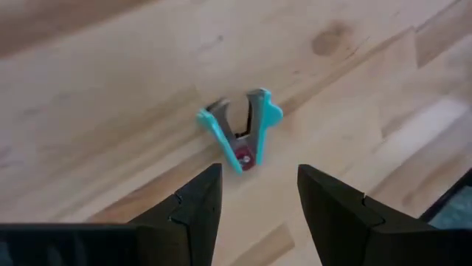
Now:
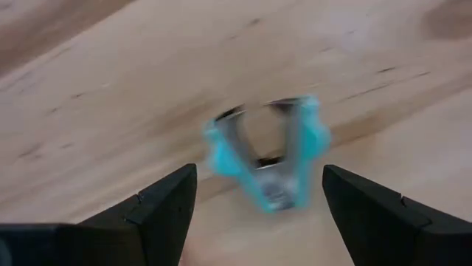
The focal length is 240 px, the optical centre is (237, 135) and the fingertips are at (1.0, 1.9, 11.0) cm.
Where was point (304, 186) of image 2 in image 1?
[262, 151]
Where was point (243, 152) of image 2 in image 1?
[226, 129]
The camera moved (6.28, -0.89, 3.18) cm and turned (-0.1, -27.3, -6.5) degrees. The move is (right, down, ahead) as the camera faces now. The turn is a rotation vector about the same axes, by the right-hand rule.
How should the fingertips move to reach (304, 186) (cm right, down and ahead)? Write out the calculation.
Match in image 1: (262, 151)
Lens distortion: small
Corrected for the turn = (262, 151) rotated by (0.1, 27.3, 6.5) degrees = (391, 164)
Shift in x = 391 - 304 = 87 px
Pixels from centre = 391 - 237 = 154 px
Depth = (focal length * move right - pixels from centre * move ahead) / shift = (240 * 6.28 - 154 * 3.18) / 87 = (1507.2 - 489.72) / 87 = 1017.48 / 87 = 11.7 cm
Right of the camera = (x - centre x) * depth / focal length = (304 - 237) * 11.7 / 240 = 3.3 cm
Down from the camera = (y - centre y) * depth / focal length = (186 - 135) * 11.7 / 240 = 2.5 cm
Offset = (right, down, depth) - fingertips = (3.3, 2.5, 11.7) - (1.0, 1.9, 11.0) = (2.3, 0.6, 0.7) cm
Is that point where the fingertips would close? maybe
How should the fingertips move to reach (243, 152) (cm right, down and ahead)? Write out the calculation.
Match in image 1: (226, 129)
Lens distortion: small
Corrected for the turn = (226, 129) rotated by (0.1, 27.3, 6.5) degrees = (348, 134)
Shift in x = 348 - 243 = 105 px
Pixels from centre = 348 - 237 = 111 px
Depth = (focal length * move right - pixels from centre * move ahead) / shift = (240 * 6.28 - 111 * 3.18) / 105 = (1507.2 - 352.98) / 105 = 1154.22 / 105 = 11.0 cm
Right of the camera = (x - centre x) * depth / focal length = (243 - 237) * 11.0 / 240 = 0.3 cm
Down from the camera = (y - centre y) * depth / focal length = (152 - 135) * 11.0 / 240 = 0.8 cm
Offset = (right, down, depth) - fingertips = (0.3, 0.8, 11.0) - (1.0, 1.9, 11.0) = (-0.7, -1.1, 0.0) cm
Is that point where the fingertips would close? maybe
